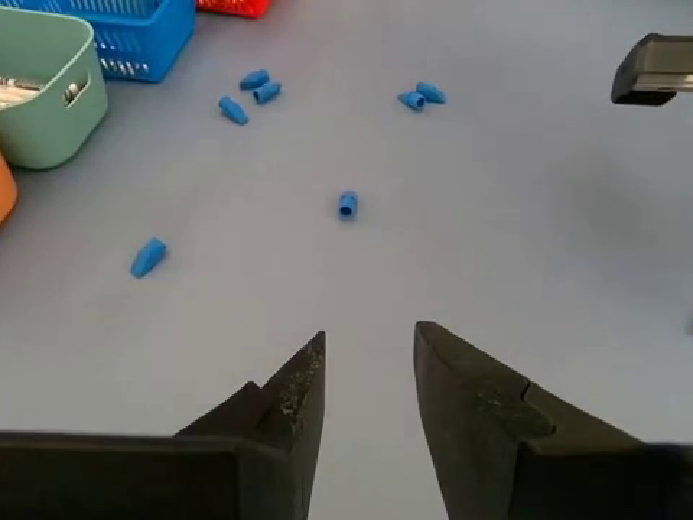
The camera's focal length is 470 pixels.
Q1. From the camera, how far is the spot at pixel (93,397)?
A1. ~0.223 m

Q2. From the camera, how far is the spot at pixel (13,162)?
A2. ~0.298 m

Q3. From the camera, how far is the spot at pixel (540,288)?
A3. ~0.277 m

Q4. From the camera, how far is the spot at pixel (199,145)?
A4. ~0.331 m

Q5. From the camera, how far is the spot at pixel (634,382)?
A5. ~0.247 m

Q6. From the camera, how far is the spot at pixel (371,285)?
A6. ~0.271 m

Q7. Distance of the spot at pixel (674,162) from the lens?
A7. ~0.344 m

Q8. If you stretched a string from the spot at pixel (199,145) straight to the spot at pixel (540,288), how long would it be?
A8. ~0.245 m

